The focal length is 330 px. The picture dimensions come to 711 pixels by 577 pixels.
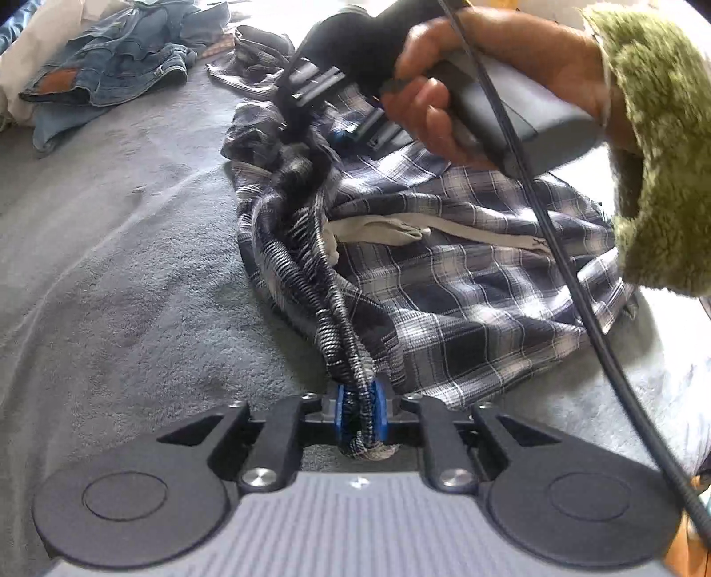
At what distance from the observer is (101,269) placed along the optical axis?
20.9cm

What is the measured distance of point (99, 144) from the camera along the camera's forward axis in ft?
0.953

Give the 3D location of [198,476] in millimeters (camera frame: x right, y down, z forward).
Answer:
(-33, 36, 56)

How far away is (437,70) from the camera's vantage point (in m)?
0.143

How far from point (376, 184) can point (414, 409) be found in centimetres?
22.9

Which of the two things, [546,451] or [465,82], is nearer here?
[546,451]

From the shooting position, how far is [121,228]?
0.761 ft

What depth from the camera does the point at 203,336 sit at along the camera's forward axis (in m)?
0.203

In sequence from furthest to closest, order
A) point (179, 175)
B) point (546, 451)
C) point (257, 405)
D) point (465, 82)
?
1. point (179, 175)
2. point (257, 405)
3. point (465, 82)
4. point (546, 451)

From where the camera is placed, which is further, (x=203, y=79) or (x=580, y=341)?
(x=203, y=79)

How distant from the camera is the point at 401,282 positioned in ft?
0.819

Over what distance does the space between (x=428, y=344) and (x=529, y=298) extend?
0.120 metres

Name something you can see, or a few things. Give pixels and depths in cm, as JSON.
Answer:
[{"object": "grey fleece blanket", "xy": [111, 266], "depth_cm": 21.3}, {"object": "crumpled blue denim garment", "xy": [124, 67], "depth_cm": 28.9}, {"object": "dark-blue-and-white plaid cotton shirt", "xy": [466, 310], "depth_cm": 24.1}]

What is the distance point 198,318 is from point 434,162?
0.267m

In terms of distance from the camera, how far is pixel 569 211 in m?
0.322

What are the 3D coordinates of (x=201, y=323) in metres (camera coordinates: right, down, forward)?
(-0.105, 0.014, 0.207)

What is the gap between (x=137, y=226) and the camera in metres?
0.235

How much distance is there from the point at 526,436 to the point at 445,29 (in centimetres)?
19.6
